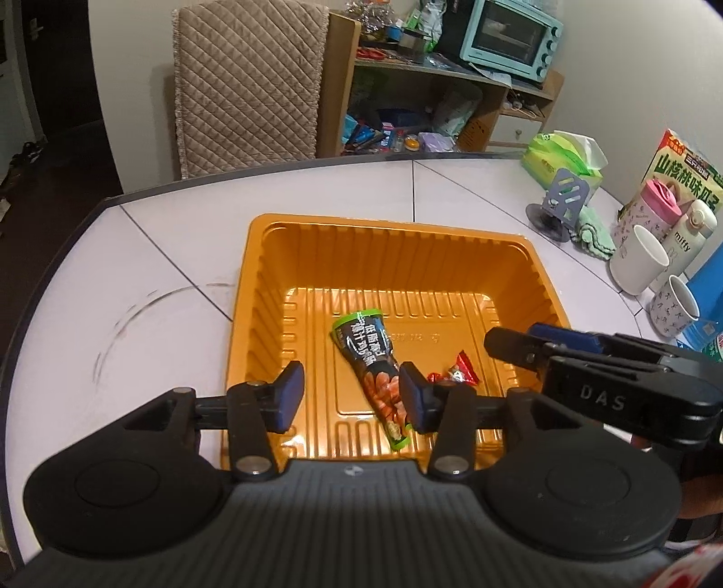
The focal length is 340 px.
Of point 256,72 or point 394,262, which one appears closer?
point 394,262

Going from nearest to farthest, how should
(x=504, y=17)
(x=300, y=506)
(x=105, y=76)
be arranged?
1. (x=300, y=506)
2. (x=105, y=76)
3. (x=504, y=17)

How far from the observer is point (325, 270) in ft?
1.024

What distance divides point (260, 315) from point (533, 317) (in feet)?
0.807

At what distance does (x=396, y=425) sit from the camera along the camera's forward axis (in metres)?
0.237

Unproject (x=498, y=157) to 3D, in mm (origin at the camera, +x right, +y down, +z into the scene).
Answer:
(289, -256, 594)

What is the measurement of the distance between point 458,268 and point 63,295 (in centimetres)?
42.6

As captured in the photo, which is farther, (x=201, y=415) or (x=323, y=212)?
(x=323, y=212)

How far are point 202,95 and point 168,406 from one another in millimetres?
963

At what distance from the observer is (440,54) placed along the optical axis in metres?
0.952

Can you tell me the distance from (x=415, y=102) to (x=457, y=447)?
4.768ft

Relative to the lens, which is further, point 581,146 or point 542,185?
point 542,185

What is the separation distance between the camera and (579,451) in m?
0.055

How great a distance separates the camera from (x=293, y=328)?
291 mm

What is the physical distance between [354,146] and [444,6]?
0.612 meters

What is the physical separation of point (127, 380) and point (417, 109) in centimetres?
138.0

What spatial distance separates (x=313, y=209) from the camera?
1.311 ft

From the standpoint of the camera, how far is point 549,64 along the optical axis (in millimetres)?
951

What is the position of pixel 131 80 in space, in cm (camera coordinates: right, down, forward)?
(-75.5, -69.8, 79.6)

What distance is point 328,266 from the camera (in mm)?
309

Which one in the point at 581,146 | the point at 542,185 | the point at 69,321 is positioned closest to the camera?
the point at 69,321

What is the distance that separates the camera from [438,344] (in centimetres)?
30.3

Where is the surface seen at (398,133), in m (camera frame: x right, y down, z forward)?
(0.158, -0.531, 1.086)
